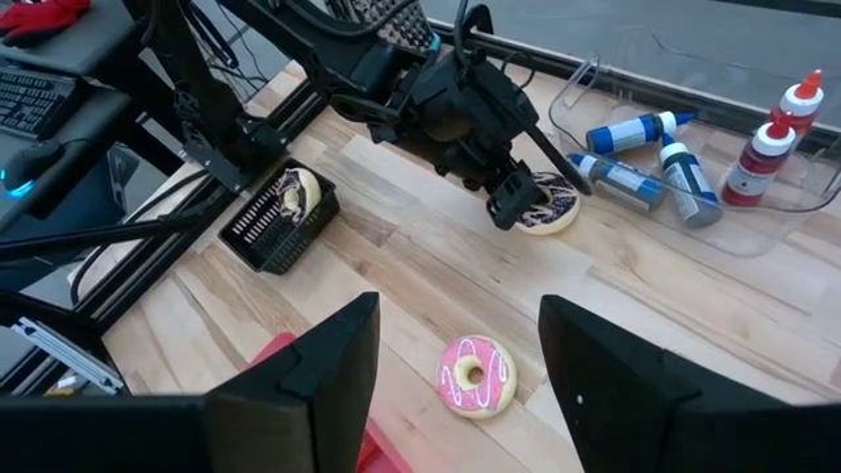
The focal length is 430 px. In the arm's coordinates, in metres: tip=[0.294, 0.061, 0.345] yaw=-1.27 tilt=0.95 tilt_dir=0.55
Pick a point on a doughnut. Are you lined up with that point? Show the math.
Doughnut: pixel (477, 396)
Spot straight below the gripper: (558, 445)
Error right in the image ≈ -0.067 m
Error up in the image ≈ 0.043 m
Image right, in the arm's axes = (cos(yaw), sin(yaw)) = (cos(-1.27), sin(-1.27)) = (0.296, -0.955)
Image up, in the arm's axes = (-sin(yaw), cos(yaw)) = (0.955, 0.296)
Move = error right × image right + error up × image up = -0.067 × (0.296, -0.955) + 0.043 × (0.955, 0.296) = (0.021, 0.077) m
Goal = tip + move = (0.294, 0.061) + (0.021, 0.077) = (0.315, 0.138) m
Distance to move = √(0.021² + 0.077²) = 0.080 m
Lined up (within 0.02 m)? 0.080 ≥ 0.02, so no
